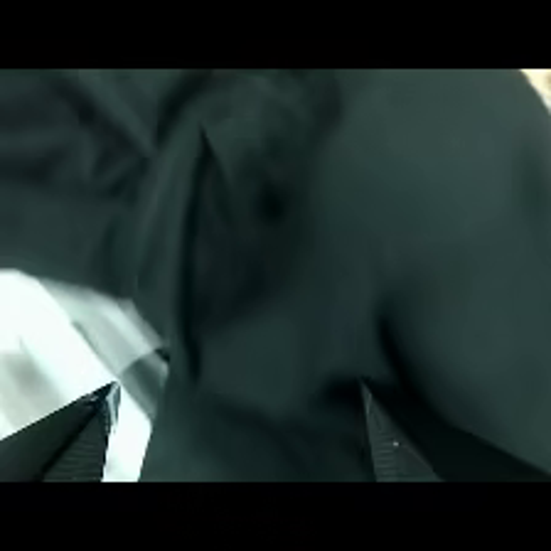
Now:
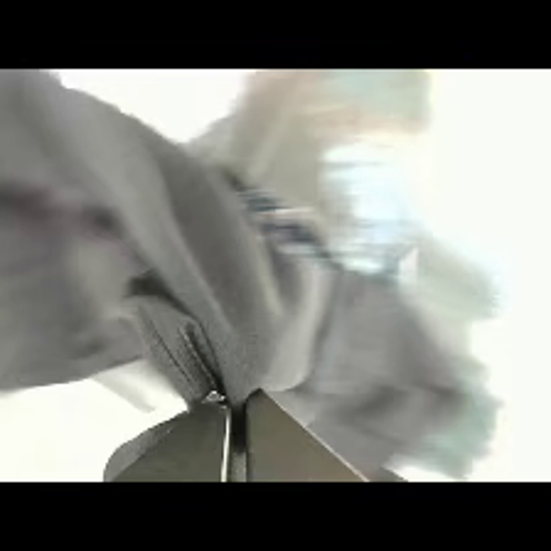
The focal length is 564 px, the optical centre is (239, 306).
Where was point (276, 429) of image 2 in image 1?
on the gripper
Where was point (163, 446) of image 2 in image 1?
on the gripper
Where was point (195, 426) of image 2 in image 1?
on the gripper
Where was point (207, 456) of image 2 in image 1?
on the gripper
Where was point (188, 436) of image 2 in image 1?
on the gripper
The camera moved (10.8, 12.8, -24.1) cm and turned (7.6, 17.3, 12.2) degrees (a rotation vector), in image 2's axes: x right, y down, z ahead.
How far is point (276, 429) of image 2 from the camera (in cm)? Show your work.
Same point in image 1: it moves with the camera, so can't triangulate
Depth ≈ 15.1 cm
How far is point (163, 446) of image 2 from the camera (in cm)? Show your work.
Same point in image 1: it moves with the camera, so can't triangulate
Depth ≈ 14.1 cm
